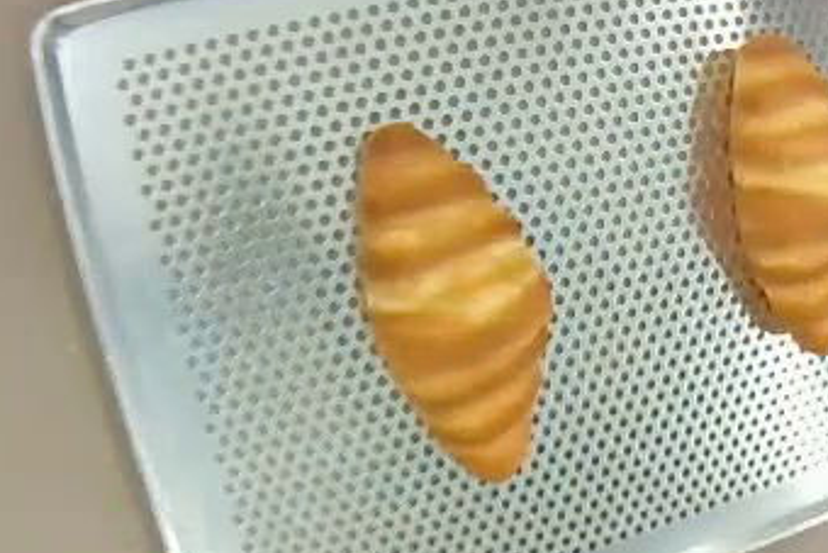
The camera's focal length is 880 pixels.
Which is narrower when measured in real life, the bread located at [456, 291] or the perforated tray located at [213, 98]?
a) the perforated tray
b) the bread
b

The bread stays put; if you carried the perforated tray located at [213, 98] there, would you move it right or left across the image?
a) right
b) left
a

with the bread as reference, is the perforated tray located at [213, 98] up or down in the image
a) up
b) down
a

